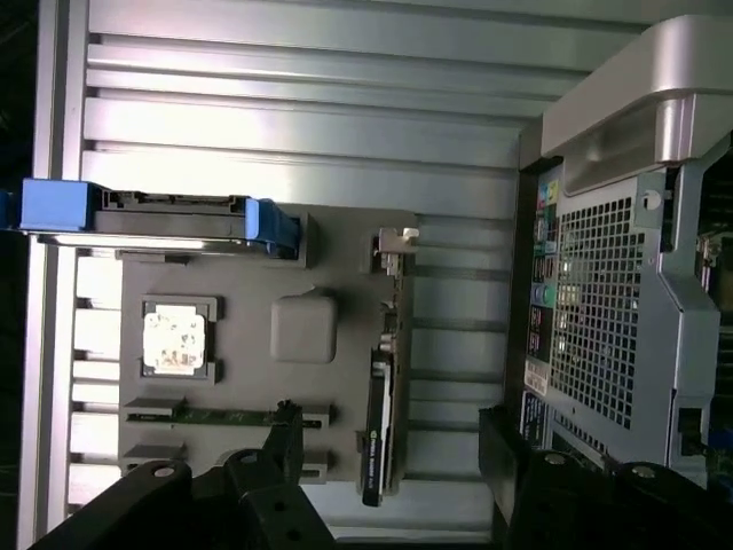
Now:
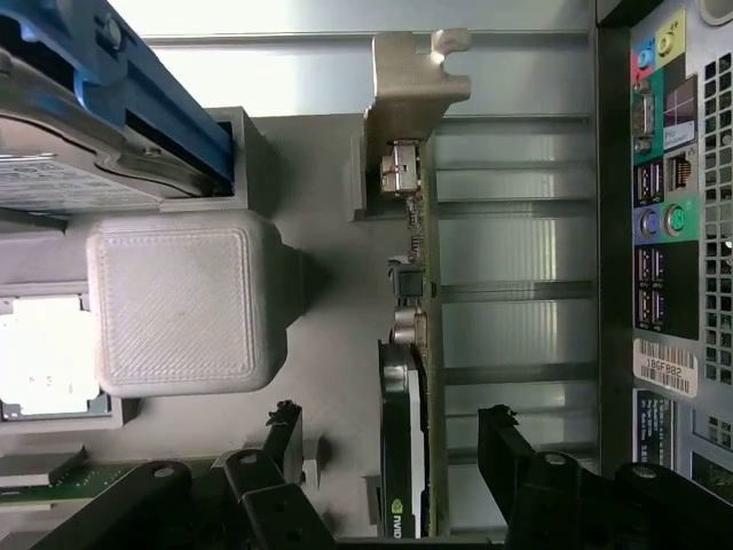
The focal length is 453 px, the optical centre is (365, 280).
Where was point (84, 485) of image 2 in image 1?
[190, 417]
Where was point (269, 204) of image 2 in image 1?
[314, 260]
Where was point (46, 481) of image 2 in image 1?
[170, 413]
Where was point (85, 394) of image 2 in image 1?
[194, 365]
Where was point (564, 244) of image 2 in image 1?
[491, 298]
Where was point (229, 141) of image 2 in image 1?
[298, 229]
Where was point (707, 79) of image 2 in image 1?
[562, 222]
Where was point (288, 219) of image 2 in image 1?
[324, 269]
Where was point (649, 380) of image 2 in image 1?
[530, 386]
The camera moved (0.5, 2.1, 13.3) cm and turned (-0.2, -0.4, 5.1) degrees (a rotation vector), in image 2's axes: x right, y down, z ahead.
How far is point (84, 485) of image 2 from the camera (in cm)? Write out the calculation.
Same point in image 1: (190, 417)
Lens distortion: small
With the camera's turn undone = (190, 417) rotated by (0.2, 0.4, -5.1) degrees = (207, 430)
Parallax in x = 207 − 84 = 123 px
Pixels from centre = 207 − 365 = -158 px
Depth = (focal length × move right − pixels from centre × move ahead) ÷ parallax = (453 × 0.5 − (-158) × 13.3) ÷ 123 = (226.5 − (-2101.4)) ÷ 123 = 2327.9 ÷ 123 = 18.9 cm
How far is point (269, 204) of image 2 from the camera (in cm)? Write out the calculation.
Same point in image 1: (314, 260)
Lens distortion: small
With the camera's turn undone = (314, 260) rotated by (0.2, 0.4, -5.1) degrees = (316, 263)
Parallax in y = 263 − 204 = 59 px
Pixels from centre = 263 − 280 = -17 px
Depth = (focal length × move down − pixels from centre × move ahead) ÷ parallax = (453 × 2.1 − (-17) × 13.3) ÷ 59 = (951.3 − (-226.1)) ÷ 59 = 1177.4 ÷ 59 = 20.0 cm
